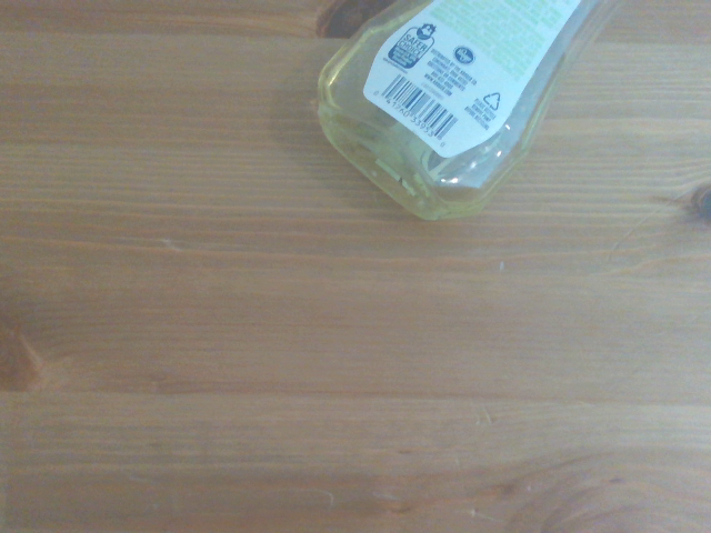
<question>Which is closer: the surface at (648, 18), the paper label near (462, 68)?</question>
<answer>the paper label near (462, 68)</answer>
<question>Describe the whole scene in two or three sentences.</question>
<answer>A clear, yellowish plastic bottle lies on a brown wooden surface, partly cut off by the top edge of the photo. Its pale label shows a barcode, a recycling symbol and printed text. The rest of the surface is bare, with visible wood grain, a few knots and light scratches.</answer>
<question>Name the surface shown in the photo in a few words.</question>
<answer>Wooden planks with visible grain</answer>
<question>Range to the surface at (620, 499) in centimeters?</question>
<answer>I'd say 23.5 cm.</answer>
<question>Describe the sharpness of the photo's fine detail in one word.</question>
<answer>Soft</answer>
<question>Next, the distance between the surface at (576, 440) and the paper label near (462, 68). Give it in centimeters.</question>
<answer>It comes to 13.5 cm.</answer>
